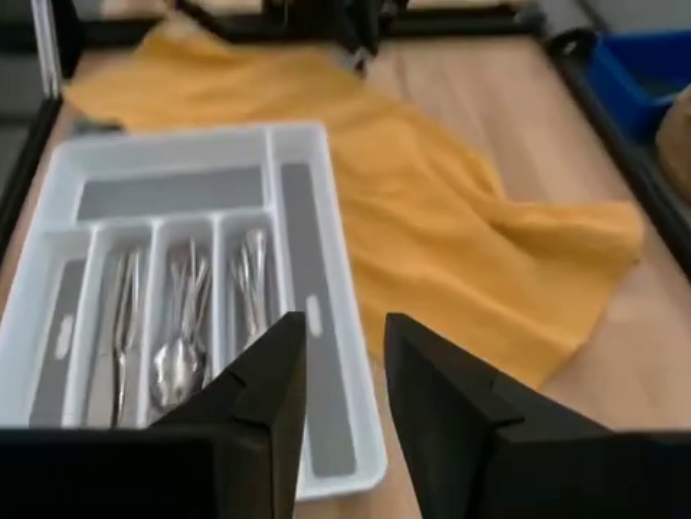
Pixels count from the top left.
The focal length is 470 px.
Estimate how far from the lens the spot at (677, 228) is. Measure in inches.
Depth: 21.0in.
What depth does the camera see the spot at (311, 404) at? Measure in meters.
Roughly 0.402m from the viewpoint.
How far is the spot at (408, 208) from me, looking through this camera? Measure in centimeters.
I'd estimate 52.3cm.
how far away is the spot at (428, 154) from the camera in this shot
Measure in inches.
It's about 22.7in away.
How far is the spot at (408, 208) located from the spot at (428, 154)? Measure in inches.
It's about 3.7in.
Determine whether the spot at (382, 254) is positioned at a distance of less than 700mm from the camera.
yes
